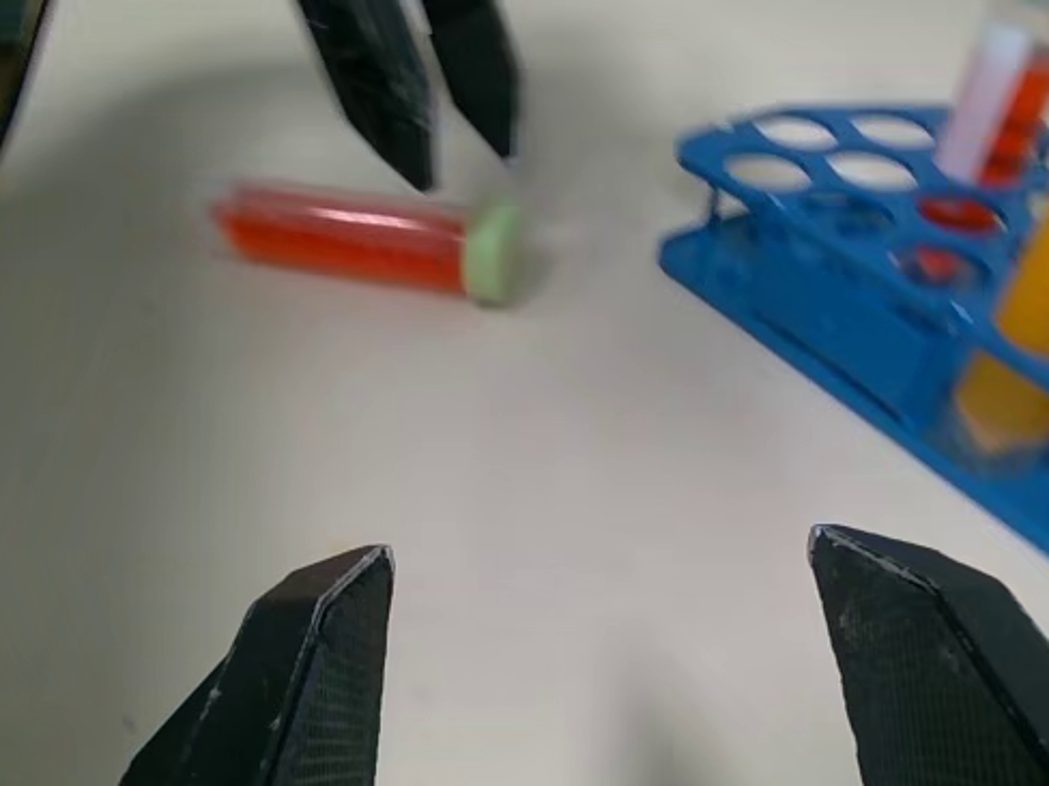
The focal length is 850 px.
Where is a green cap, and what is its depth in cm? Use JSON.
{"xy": [495, 230], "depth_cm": 27.2}
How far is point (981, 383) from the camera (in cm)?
23.0
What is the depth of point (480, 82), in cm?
28.5
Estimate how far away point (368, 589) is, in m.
0.09
